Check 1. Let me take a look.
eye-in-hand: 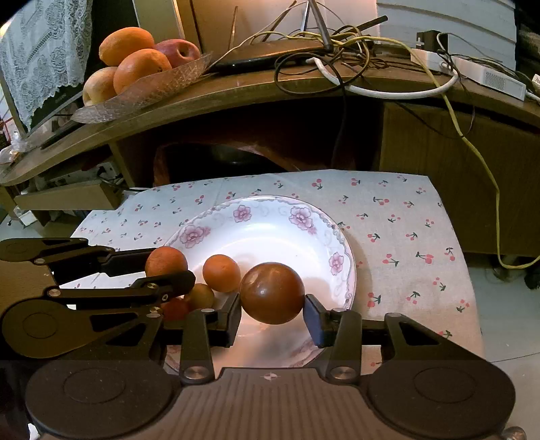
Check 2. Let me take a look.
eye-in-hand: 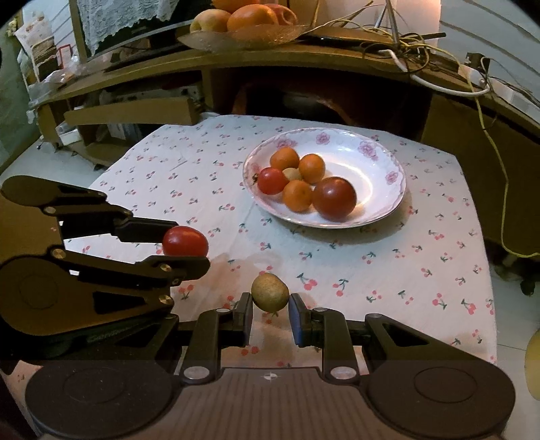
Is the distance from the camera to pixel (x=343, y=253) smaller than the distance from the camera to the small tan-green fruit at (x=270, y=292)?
no

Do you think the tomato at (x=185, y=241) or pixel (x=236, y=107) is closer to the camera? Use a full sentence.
For the tomato at (x=185, y=241) versus pixel (x=236, y=107), closer to the camera is the tomato at (x=185, y=241).

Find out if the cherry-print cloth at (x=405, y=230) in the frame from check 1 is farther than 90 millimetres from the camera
yes

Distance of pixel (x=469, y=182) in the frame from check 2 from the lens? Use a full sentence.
The camera's distance to pixel (x=469, y=182) in the frame from check 2 comes out to 343 millimetres.

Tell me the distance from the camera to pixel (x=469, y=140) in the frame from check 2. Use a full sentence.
Relative to the camera, pixel (x=469, y=140) in the frame from check 2 sits at a depth of 296 millimetres.

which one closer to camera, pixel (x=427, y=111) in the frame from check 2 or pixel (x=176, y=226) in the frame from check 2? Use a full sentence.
Depth-wise, of pixel (x=427, y=111) in the frame from check 2 and pixel (x=176, y=226) in the frame from check 2, the nearer is pixel (x=176, y=226) in the frame from check 2.

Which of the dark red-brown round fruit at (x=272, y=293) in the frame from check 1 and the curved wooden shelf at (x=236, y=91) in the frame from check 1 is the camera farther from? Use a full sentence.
Comparing the dark red-brown round fruit at (x=272, y=293) in the frame from check 1 with the curved wooden shelf at (x=236, y=91) in the frame from check 1, the object at greater depth is the curved wooden shelf.

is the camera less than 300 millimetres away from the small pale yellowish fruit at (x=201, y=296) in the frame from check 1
yes

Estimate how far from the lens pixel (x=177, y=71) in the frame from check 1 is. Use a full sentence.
Pixel (x=177, y=71) in the frame from check 1 appears at a camera distance of 241 millimetres.

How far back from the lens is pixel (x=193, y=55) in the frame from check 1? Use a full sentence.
Pixel (x=193, y=55) in the frame from check 1 is at a depth of 293 millimetres.

